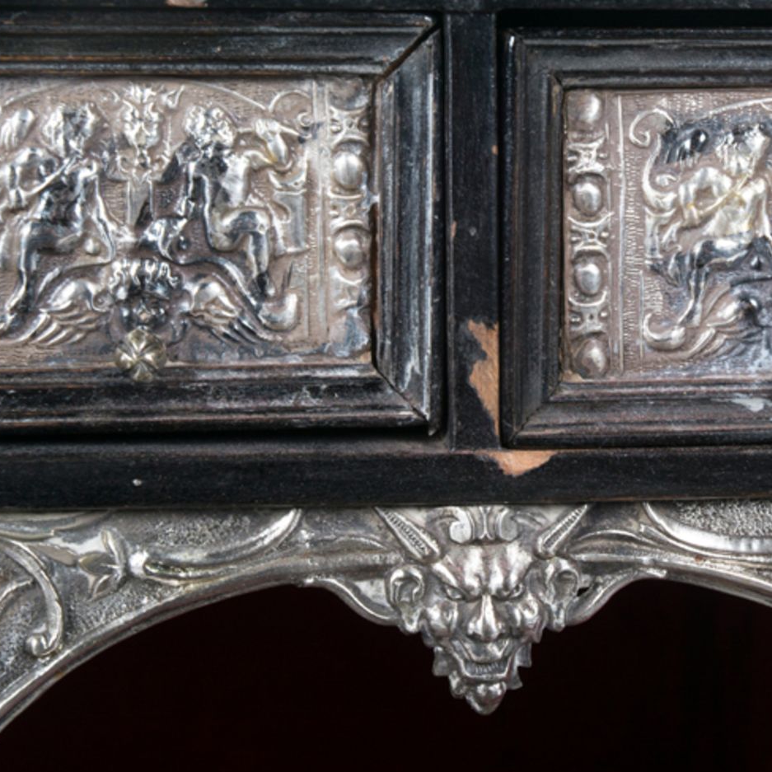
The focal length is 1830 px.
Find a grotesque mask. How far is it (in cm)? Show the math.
Pixel: (483, 592)
Opposite edges: (464, 698), (500, 507)
Size in pixels = √((500 - 464)² + (698 - 507)²) = 194 px
Actual size ≈ 4.3 cm
Distance = focal length × actual size / size in pixels = 1830 × 4.3 / 194 = 40.6 cm
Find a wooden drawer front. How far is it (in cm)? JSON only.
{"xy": [130, 225], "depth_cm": 39.4}
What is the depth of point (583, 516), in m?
0.407
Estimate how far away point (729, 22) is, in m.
0.401
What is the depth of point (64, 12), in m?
0.389
